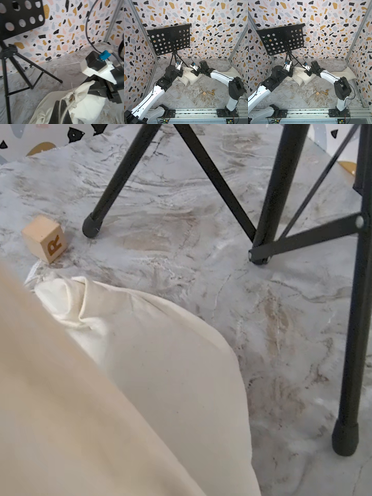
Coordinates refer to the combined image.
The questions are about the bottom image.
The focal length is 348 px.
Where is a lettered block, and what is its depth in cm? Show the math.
Location: (44, 238)
Edge pixels: (31, 252), (60, 224)
Size in pixels = √((60 − 31)² + (252 − 224)²) = 40 px
Actual size ≈ 4.2 cm
Distance from the camera = focal length × actual size / size in pixels = 348 × 4.2 / 40 = 36.5 cm
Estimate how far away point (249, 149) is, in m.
0.463
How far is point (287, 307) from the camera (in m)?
0.338
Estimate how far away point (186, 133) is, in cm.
29.0
